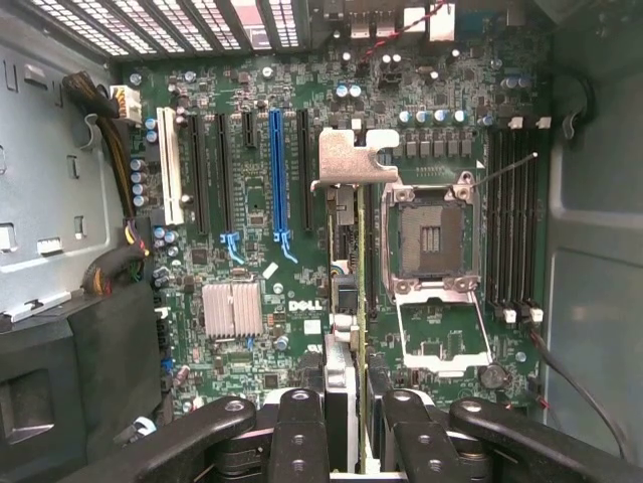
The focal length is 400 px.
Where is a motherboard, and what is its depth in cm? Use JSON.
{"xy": [255, 223], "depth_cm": 30.8}
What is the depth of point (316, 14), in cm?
26.5
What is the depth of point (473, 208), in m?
0.304
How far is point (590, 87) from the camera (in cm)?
25.4
